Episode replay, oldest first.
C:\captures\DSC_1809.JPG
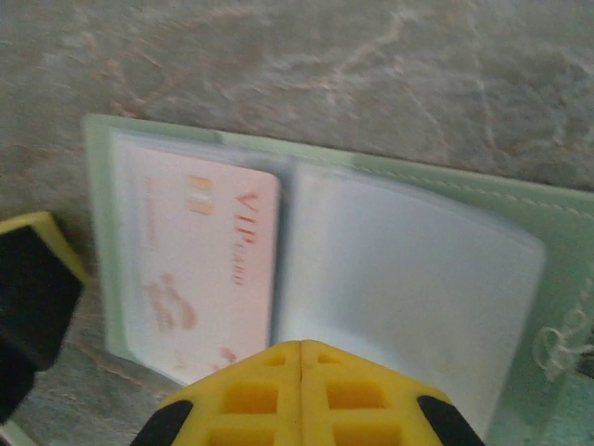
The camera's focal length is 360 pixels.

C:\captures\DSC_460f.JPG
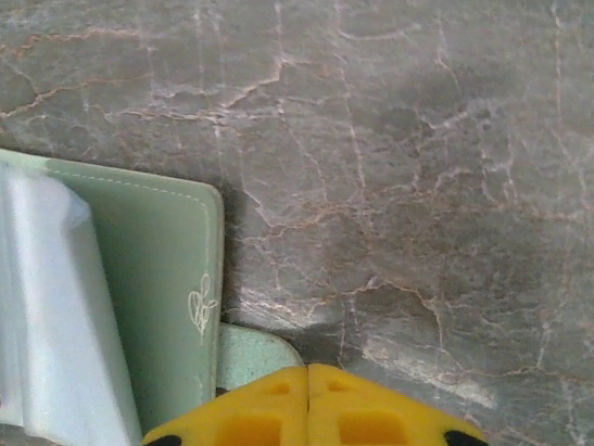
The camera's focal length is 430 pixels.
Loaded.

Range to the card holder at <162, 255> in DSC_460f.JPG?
122 mm

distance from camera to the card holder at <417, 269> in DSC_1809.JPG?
84 mm

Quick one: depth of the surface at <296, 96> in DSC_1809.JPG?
101 mm

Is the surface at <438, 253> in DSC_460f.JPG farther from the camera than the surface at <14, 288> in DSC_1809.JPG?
no

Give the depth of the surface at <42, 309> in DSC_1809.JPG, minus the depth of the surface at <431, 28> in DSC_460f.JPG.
50 mm

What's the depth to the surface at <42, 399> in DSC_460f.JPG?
139 mm

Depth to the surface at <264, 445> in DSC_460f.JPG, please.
73 mm

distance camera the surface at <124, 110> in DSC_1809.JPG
134 mm

